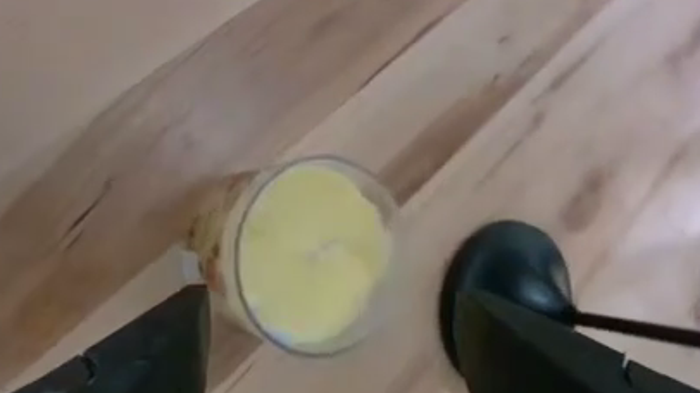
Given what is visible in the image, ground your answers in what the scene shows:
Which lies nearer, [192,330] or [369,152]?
[192,330]

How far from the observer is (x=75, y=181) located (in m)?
0.153

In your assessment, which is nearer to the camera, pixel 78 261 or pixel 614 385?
pixel 614 385

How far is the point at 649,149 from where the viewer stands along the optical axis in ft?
1.011

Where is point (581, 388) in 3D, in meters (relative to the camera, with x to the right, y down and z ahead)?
(0.027, 0.023, 0.069)

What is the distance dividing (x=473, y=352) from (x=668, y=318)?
27.3 centimetres

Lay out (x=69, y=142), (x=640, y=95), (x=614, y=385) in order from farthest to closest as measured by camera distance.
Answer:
(x=640, y=95), (x=69, y=142), (x=614, y=385)

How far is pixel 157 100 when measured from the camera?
16.6cm

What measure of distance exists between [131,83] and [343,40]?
0.078m

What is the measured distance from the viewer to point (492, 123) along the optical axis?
9.67 inches

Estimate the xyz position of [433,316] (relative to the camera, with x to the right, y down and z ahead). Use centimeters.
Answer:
(3.3, 4.8, 22.8)

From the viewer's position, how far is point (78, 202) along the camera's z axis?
153mm

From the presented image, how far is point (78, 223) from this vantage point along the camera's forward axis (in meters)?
0.153

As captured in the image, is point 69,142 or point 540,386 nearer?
point 540,386

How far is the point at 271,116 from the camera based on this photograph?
0.188 meters

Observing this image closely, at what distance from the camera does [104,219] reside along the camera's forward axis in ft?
0.516

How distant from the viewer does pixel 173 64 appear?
6.65 inches

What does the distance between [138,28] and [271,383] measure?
0.404ft

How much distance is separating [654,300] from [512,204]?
120 millimetres

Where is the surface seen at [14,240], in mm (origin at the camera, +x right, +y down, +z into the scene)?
(-93, 12, 144)

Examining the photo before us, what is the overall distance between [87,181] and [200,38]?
0.057 metres

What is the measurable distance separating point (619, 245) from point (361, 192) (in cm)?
19.3

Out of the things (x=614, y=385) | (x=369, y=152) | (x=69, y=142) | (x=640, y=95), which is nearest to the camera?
(x=614, y=385)
